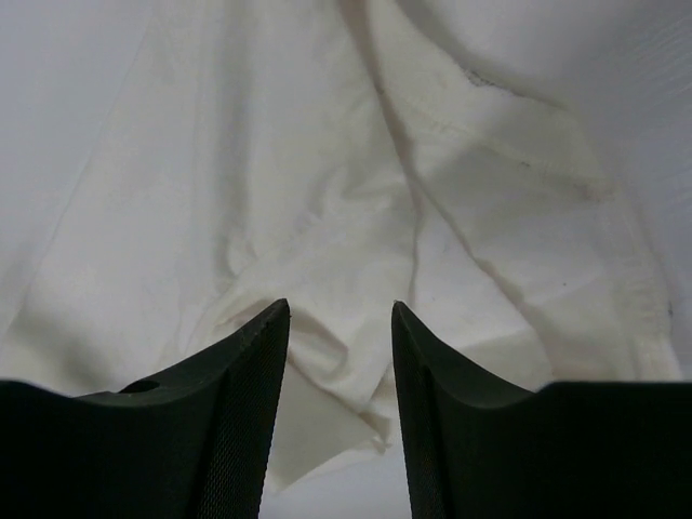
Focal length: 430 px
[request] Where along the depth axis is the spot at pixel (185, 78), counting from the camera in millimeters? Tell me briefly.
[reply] The camera is 197 mm from the spot at pixel (185, 78).
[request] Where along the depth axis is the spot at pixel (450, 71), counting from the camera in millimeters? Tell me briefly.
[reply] The camera is 151 mm from the spot at pixel (450, 71).
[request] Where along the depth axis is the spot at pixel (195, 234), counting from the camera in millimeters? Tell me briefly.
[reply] The camera is 239 mm from the spot at pixel (195, 234).
